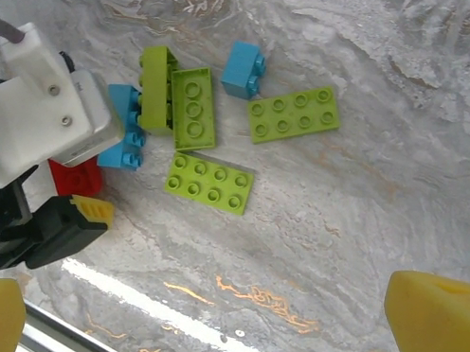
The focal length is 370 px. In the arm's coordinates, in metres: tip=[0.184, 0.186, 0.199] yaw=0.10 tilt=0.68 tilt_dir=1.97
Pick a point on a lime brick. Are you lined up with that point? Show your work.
Lime brick: pixel (219, 185)
Where the gripper would land, going straight down: (264, 250)
Error right in the picture ≈ -0.029 m
Error up in the picture ≈ 0.048 m
Picture right, in the arm's axes = (cos(yaw), sin(yaw)) = (cos(0.10), sin(0.10)) = (0.995, 0.100)
Picture up, in the arm's axes = (-sin(yaw), cos(yaw)) = (-0.100, 0.995)
Move = error right · picture right + error up · picture up = -0.029 · (0.995, 0.100) + 0.048 · (-0.100, 0.995) = (-0.034, 0.045) m
New position = tip + move = (0.184, 0.186) + (-0.034, 0.045) = (0.150, 0.231) m
Distance to move = √((-0.034)² + 0.045²) = 0.056 m
Lined up (within 0.02 m)? 0.056 ≥ 0.02, so no
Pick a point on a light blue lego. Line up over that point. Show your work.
Light blue lego: pixel (246, 64)
Where the gripper would land, going straight down: (264, 250)
Error right in the picture ≈ -0.002 m
Error up in the picture ≈ 0.130 m
Picture right, in the arm's axes = (cos(yaw), sin(yaw)) = (cos(0.10), sin(0.10)) = (0.995, 0.100)
Picture up, in the arm's axes = (-sin(yaw), cos(yaw)) = (-0.100, 0.995)
Move = error right · picture right + error up · picture up = -0.002 · (0.995, 0.100) + 0.130 · (-0.100, 0.995) = (-0.015, 0.129) m
New position = tip + move = (0.184, 0.186) + (-0.015, 0.129) = (0.169, 0.315) m
Distance to move = √((-0.015)² + 0.129²) = 0.130 m
Lined up before moving (within 0.02 m)? 0.130 ≥ 0.02, so no
